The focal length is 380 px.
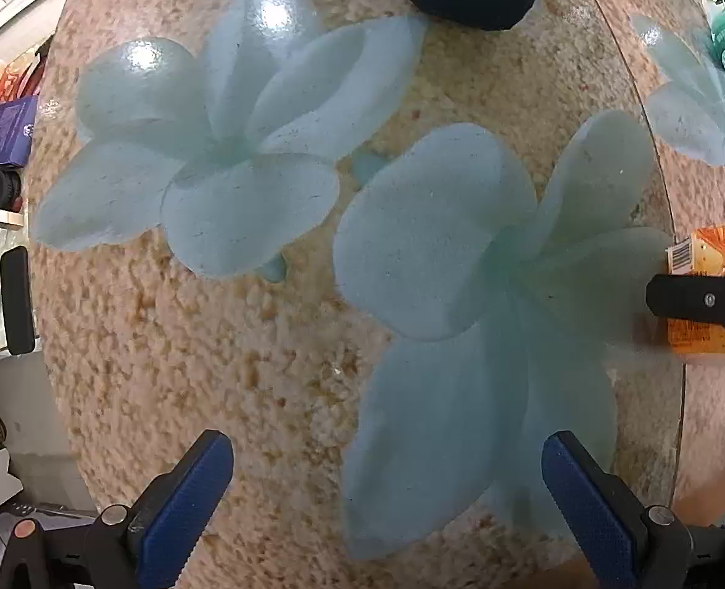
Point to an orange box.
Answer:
(716, 250)

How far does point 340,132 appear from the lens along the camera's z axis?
0.142m

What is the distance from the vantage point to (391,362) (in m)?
0.145

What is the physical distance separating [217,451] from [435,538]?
11.3cm

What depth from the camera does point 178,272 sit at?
141mm

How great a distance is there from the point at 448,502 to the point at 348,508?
0.045 meters

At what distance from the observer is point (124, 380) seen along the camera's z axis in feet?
0.460

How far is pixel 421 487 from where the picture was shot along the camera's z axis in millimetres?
147

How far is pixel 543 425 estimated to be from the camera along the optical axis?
0.148m

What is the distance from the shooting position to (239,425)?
143 millimetres

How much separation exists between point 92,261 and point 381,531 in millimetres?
179

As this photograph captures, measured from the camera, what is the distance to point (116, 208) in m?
0.139

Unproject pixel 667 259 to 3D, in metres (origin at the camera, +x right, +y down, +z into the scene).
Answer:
(0.145, -0.020, 0.138)

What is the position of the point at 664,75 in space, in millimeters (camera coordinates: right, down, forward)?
(181, -144, 148)

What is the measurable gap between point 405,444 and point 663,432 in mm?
152
